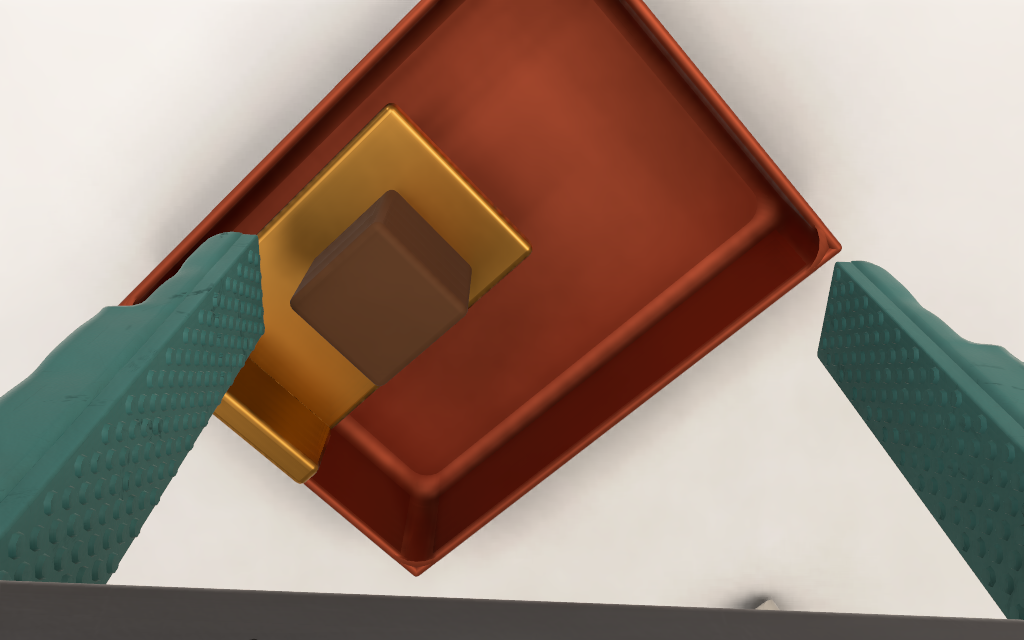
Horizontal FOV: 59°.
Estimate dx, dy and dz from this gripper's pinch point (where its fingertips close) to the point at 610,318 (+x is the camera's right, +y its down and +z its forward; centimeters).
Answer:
(2.4, 0.5, 7.9)

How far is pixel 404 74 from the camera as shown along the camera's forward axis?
257 millimetres

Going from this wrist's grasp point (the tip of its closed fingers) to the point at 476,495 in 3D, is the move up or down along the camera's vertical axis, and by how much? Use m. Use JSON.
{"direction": "down", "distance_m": 0.061}

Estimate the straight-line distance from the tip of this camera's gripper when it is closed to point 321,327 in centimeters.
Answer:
5.2

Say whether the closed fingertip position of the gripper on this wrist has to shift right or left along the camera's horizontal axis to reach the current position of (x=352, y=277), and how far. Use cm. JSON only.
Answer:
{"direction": "left", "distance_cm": 4.3}

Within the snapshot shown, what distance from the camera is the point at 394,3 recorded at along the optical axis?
0.828ft

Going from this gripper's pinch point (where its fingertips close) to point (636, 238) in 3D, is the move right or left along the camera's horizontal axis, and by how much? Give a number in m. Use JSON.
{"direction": "right", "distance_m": 0.030}

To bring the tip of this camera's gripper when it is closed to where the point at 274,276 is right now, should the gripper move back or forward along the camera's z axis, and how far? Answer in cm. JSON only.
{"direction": "forward", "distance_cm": 2.7}

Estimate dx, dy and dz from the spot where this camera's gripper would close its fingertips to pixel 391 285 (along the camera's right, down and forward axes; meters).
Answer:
(-0.035, -0.002, -0.004)

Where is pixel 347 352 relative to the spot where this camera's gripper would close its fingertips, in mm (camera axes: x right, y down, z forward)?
(-46, 13, 3)

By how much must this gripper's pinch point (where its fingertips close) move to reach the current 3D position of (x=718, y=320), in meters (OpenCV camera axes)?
(0.050, 0.006, 0.047)

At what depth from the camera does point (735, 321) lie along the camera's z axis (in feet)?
0.814

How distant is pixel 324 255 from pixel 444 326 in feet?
0.121

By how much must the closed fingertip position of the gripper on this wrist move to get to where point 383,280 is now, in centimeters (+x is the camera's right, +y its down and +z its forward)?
(-3.6, -0.3, -0.4)

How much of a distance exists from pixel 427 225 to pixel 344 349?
0.126 ft

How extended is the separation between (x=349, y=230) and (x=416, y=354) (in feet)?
0.117

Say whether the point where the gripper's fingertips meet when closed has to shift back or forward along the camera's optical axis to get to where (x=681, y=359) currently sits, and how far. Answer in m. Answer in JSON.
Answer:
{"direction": "forward", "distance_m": 0.046}

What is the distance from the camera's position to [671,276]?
0.282 meters

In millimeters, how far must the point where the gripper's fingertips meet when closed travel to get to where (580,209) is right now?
72

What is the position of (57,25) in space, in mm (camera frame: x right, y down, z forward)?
(-127, -83, 254)
